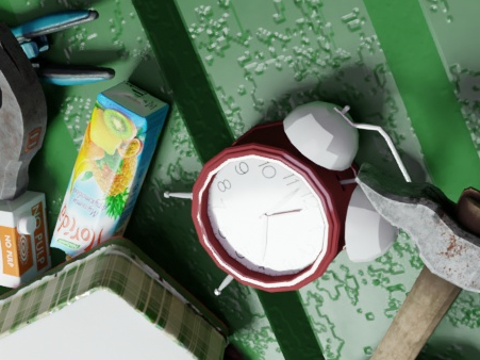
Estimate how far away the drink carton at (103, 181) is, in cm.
63.4
